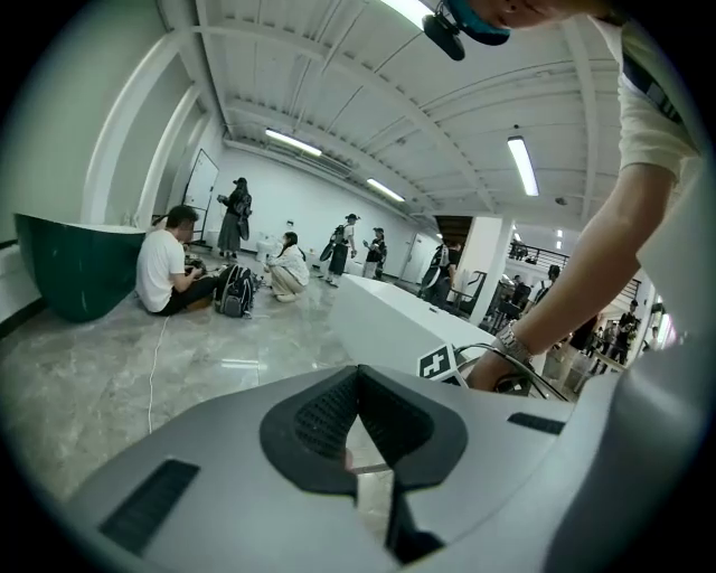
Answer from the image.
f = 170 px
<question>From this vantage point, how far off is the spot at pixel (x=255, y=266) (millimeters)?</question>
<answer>3161 mm.</answer>
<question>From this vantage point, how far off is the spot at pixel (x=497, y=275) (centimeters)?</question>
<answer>305.4 cm.</answer>
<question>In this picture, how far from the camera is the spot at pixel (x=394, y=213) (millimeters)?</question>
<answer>5581 mm.</answer>
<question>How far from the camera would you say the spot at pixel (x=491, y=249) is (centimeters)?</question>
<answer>363.1 cm.</answer>
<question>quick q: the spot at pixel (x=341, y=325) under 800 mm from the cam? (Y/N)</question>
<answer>N.</answer>
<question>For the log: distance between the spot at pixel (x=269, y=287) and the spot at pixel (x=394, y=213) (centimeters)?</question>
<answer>489.3 cm.</answer>
